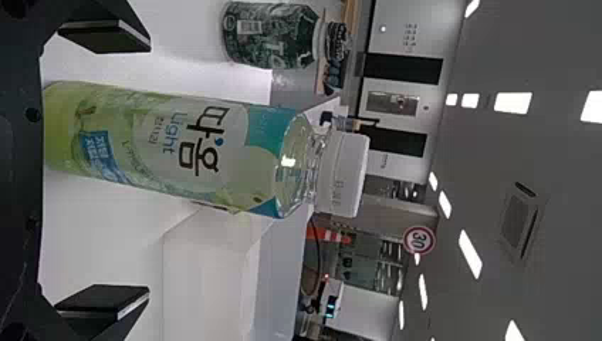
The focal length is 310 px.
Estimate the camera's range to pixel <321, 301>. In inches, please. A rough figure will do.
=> It's 253 in away.
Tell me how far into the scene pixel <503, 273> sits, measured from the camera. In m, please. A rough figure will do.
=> Looks like 3.76 m.
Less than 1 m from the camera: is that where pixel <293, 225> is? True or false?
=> true
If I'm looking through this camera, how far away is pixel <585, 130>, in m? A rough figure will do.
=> It's about 2.75 m away.
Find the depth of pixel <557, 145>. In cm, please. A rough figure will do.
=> That's 312 cm.
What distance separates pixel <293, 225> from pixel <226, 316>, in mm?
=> They're about 252 mm apart.
